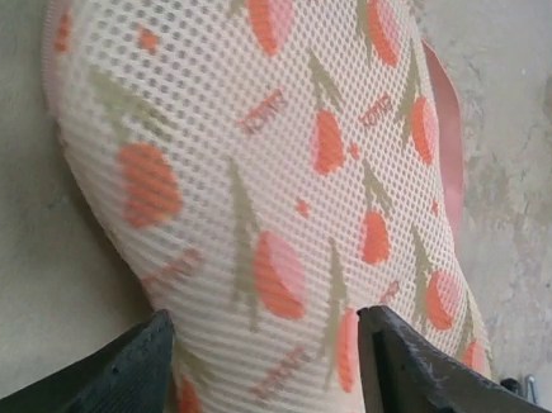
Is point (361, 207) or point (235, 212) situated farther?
point (361, 207)

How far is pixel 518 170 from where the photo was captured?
0.426 m

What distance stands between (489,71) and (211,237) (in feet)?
1.007

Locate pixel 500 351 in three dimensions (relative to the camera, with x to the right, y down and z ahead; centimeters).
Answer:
(17.5, 11.3, 41.1)

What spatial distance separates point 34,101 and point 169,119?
5.1 cm

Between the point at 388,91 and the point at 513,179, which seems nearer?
the point at 388,91

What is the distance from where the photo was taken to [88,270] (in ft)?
0.585

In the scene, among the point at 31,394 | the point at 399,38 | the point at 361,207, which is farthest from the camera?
the point at 399,38

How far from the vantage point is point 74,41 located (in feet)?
0.435

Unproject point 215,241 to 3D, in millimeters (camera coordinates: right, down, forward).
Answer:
(-17, 10, 156)

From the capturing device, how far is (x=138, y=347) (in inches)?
4.54

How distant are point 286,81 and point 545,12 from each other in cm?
39.3

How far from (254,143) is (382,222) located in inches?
2.78

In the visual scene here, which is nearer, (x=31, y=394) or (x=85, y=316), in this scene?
(x=31, y=394)

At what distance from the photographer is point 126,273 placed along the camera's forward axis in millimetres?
188

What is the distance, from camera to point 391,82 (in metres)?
0.218

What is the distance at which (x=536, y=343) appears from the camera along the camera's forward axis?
18.39 inches

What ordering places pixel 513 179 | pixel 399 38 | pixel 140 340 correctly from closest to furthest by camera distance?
pixel 140 340 < pixel 399 38 < pixel 513 179

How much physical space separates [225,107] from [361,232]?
75mm

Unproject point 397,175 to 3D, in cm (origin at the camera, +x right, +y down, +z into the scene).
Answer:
(4.9, -1.2, 21.8)

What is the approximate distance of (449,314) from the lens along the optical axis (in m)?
0.245

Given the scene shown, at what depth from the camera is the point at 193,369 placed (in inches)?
6.56

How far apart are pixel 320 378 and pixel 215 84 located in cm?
10.2
